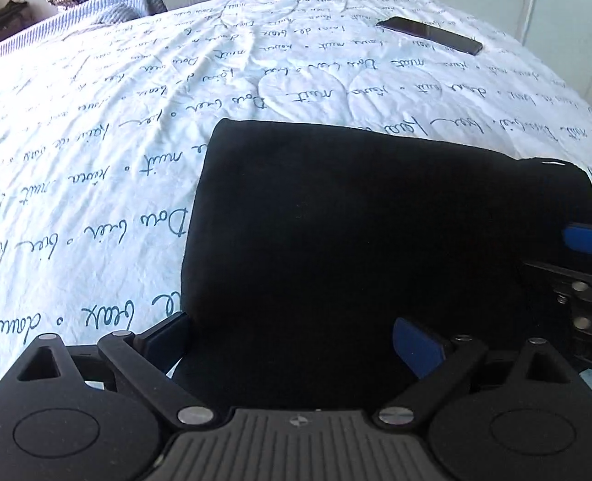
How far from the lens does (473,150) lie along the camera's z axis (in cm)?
21.2

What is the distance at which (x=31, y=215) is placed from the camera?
0.728 feet

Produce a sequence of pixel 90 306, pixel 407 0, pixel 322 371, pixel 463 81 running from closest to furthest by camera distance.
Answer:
pixel 322 371 → pixel 90 306 → pixel 463 81 → pixel 407 0

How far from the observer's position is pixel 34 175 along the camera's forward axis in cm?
25.2

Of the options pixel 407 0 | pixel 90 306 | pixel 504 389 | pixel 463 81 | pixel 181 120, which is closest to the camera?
pixel 504 389

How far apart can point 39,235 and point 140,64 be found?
0.946ft

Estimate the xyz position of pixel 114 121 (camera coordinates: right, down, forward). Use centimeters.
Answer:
(-18.2, -11.9, 29.4)

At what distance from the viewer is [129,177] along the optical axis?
244mm

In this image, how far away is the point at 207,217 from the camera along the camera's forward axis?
7.72 inches

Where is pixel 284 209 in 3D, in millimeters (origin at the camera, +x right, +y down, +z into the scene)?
(-6, -18, 193)

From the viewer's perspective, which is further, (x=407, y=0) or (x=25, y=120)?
(x=407, y=0)

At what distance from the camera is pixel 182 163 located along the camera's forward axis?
0.829 ft

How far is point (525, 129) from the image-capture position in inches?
10.68

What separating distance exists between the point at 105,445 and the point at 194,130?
269 mm

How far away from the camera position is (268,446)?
0.052 m

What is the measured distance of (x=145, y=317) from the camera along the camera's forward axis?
17.5 centimetres

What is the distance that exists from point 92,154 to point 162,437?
0.288 meters

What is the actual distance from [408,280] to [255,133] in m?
0.149

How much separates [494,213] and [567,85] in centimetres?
39.4

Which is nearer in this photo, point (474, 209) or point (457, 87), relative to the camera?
point (474, 209)

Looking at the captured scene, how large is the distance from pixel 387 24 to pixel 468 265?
1.472ft

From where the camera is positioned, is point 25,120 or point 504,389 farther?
point 25,120

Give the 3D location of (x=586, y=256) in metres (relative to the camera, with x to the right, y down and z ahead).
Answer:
(0.183, 0.011, 0.158)
